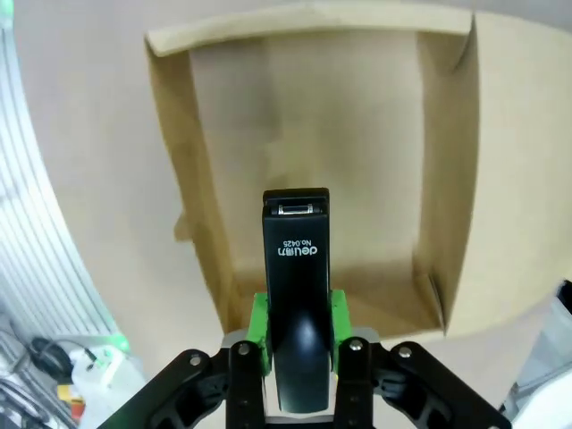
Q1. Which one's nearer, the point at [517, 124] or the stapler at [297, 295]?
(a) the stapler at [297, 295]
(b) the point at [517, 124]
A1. (a)

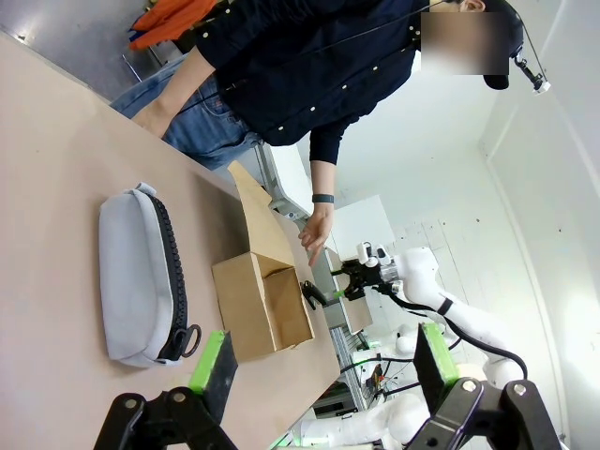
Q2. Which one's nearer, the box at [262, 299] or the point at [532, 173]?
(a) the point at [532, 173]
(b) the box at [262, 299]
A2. (b)

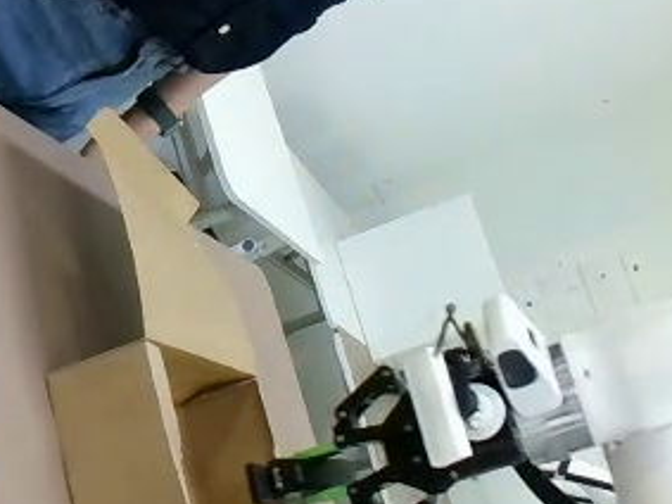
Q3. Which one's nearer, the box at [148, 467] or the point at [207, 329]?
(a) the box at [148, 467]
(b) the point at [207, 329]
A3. (a)

